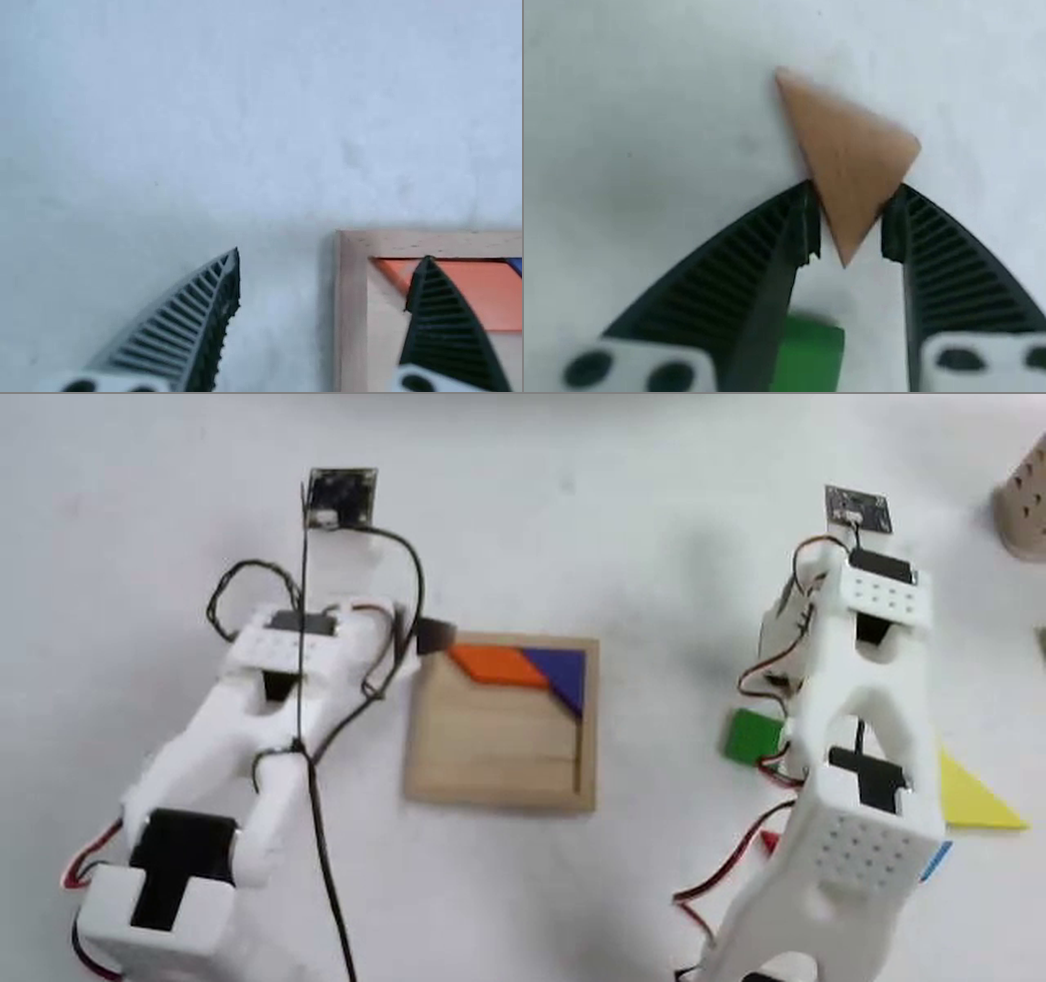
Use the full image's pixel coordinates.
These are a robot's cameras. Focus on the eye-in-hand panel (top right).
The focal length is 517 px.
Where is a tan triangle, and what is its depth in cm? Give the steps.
Pixel: (849, 148)
Endpoints: (806, 168), (906, 130)
Span in the image = sqrt((906 - 806)^2 + (168 - 130)^2) = 107 px
Physical span ≈ 2.4 cm
Distance from the camera = focal length * physical span / span in the image = 517 * 2.4 / 107 = 11.6 cm
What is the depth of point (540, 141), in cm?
11.7
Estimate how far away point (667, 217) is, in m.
0.12
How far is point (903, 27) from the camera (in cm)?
10.6
